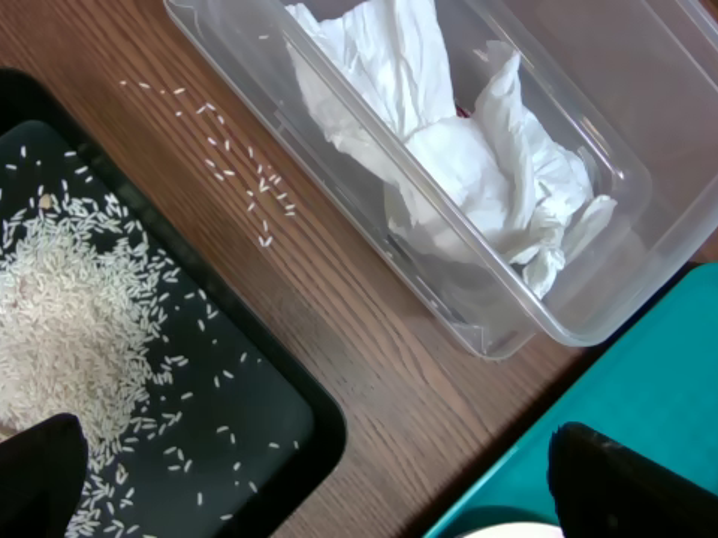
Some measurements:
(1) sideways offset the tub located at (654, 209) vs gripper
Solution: right by 9.0 inches
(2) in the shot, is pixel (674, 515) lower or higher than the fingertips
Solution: lower
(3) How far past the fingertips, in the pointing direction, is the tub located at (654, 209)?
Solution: about 9.7 inches
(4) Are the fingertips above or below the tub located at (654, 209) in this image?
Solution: below
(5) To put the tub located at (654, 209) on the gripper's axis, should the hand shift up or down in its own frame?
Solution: down
